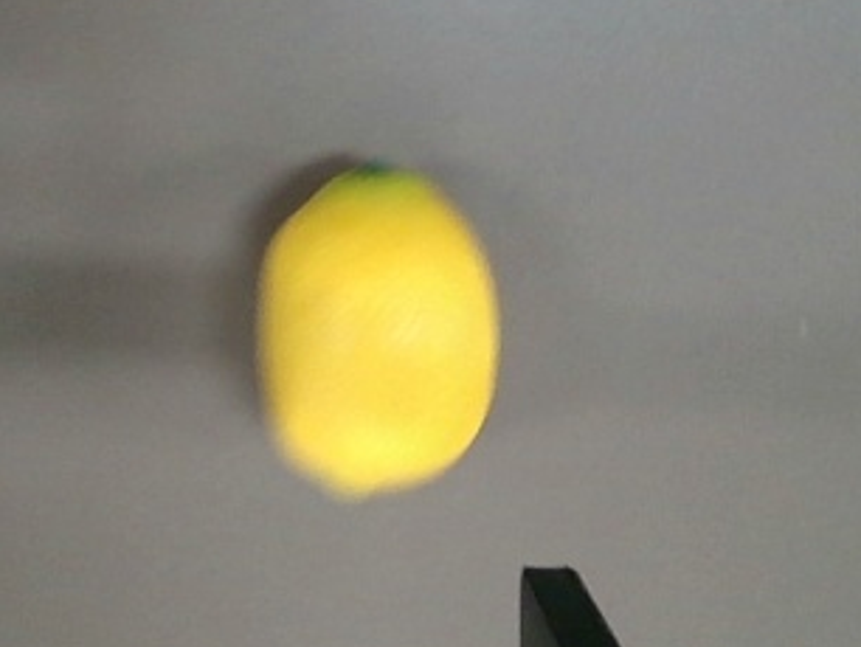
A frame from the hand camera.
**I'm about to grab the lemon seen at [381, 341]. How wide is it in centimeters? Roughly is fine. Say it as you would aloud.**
six centimetres

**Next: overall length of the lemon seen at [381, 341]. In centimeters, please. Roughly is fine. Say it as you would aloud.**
eight centimetres

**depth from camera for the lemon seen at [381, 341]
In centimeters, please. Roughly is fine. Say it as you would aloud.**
twenty-six centimetres

